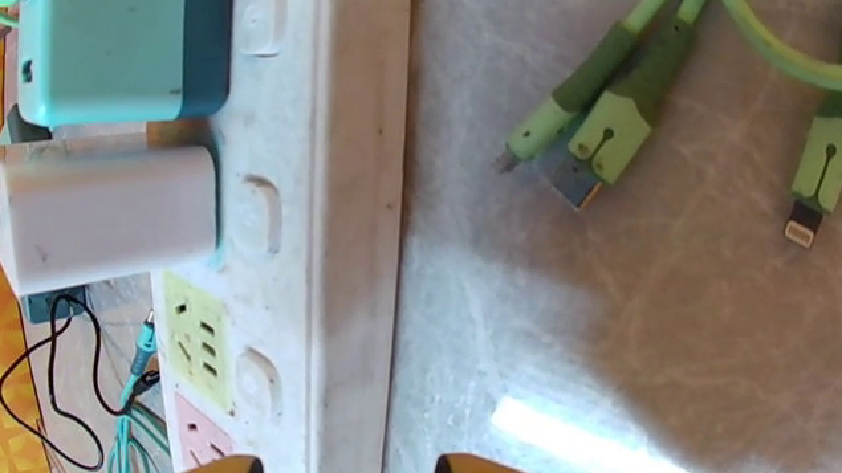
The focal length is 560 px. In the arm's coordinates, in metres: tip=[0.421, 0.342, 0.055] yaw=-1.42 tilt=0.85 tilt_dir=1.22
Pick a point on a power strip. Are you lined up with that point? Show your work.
Power strip: at (329, 80)
Spot straight below the gripper: (486, 380)
Offset right in the image: about -0.018 m
Offset up in the image: about 0.066 m
Image right, in the arm's axes = (cos(yaw), sin(yaw)) = (cos(-1.42), sin(-1.42)) = (0.150, -0.989)
Image up, in the arm's axes = (-sin(yaw), cos(yaw)) = (0.989, 0.150)
Move = offset right * image right + offset up * image up = -0.018 * (0.150, -0.989) + 0.066 * (0.989, 0.150) = (0.063, 0.028) m
New position = tip + move = (0.421, 0.342) + (0.063, 0.028) = (0.484, 0.370) m
Length of the move = sqrt(0.063^2 + 0.028^2) = 0.069 m
Lined up (within 0.02 m)? 0.069 >= 0.02, so no
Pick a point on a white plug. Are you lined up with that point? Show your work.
White plug: at (105, 221)
Spot straight below the gripper: (486, 380)
Offset right in the image: about -0.055 m
Offset up in the image: about 0.038 m
Image right, in the arm's axes = (cos(yaw), sin(yaw)) = (cos(-1.42), sin(-1.42)) = (0.150, -0.989)
Image up, in the arm's axes = (-sin(yaw), cos(yaw)) = (0.989, 0.150)
Move = offset right * image right + offset up * image up = -0.055 * (0.150, -0.989) + 0.038 * (0.989, 0.150) = (0.029, 0.060) m
New position = tip + move = (0.421, 0.342) + (0.029, 0.060) = (0.450, 0.402) m
Length of the move = sqrt(0.029^2 + 0.060^2) = 0.067 m
Lined up (within 0.02 m)? 0.067 >= 0.02, so no
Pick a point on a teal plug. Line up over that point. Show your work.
Teal plug: at (123, 28)
Spot straight below the gripper: (486, 380)
Offset right in the image: about -0.047 m
Offset up in the image: about 0.078 m
Image right, in the arm's axes = (cos(yaw), sin(yaw)) = (cos(-1.42), sin(-1.42)) = (0.150, -0.989)
Image up, in the arm's axes = (-sin(yaw), cos(yaw)) = (0.989, 0.150)
Move = offset right * image right + offset up * image up = -0.047 * (0.150, -0.989) + 0.078 * (0.989, 0.150) = (0.070, 0.058) m
New position = tip + move = (0.421, 0.342) + (0.070, 0.058) = (0.491, 0.400) m
Length of the move = sqrt(0.070^2 + 0.058^2) = 0.091 m
Lined up to begin with (within 0.02 m)? 0.091 >= 0.02, so no
